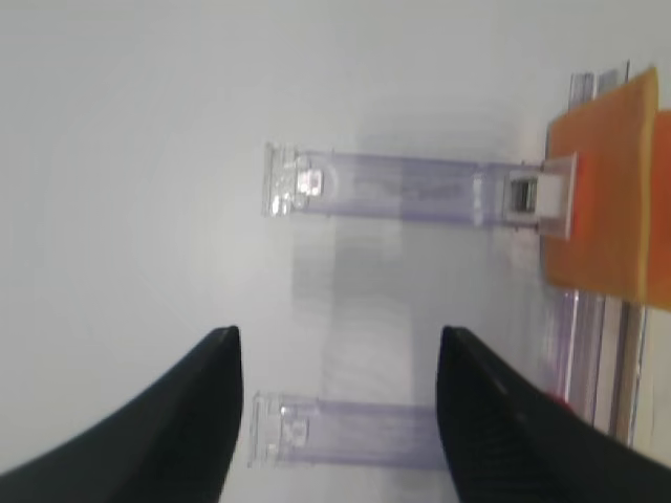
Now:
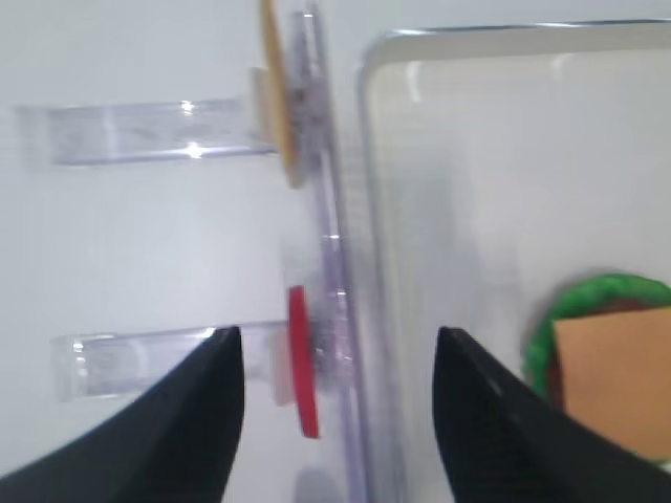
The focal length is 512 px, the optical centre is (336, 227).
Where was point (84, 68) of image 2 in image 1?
[338, 105]
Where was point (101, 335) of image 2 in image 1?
[303, 398]
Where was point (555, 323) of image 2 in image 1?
out of view
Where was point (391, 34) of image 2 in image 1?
out of view
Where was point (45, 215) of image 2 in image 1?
[267, 258]
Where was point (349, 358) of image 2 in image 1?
hidden
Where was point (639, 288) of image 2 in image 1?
out of view
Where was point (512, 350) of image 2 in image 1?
out of view
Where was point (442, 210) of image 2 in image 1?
out of view
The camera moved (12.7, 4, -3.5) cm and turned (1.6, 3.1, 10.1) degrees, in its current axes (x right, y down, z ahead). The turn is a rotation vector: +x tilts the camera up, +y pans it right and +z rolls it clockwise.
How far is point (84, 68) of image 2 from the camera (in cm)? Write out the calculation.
Same point in image 1: (338, 105)
Lens distortion: small
Corrected for the turn = (338, 105) rotated by (-1.6, -3.1, -10.1) degrees = (290, 124)
Shift in x = 290 − 84 = 206 px
Pixels from centre = 290 − 336 = -46 px
Depth = (focal length × move right − pixels from centre × move ahead) ÷ shift = (512 × 12.7 − (-46) × (-3.5)) ÷ 206 = (6502.4 − 161) ÷ 206 = 6341.4 ÷ 206 = 30.8 cm
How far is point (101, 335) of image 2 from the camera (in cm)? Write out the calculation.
Same point in image 1: (303, 398)
Lens distortion: small
Corrected for the turn = (303, 398) rotated by (-1.6, -3.1, -10.1) degrees = (307, 420)
Shift in x = 307 − 101 = 206 px
Pixels from centre = 307 − 336 = -29 px
Depth = (focal length × move right − pixels from centre × move ahead) ÷ shift = (512 × 12.7 − (-29) × (-3.5)) ÷ 206 = (6502.4 − 101.5) ÷ 206 = 6400.9 ÷ 206 = 31.1 cm
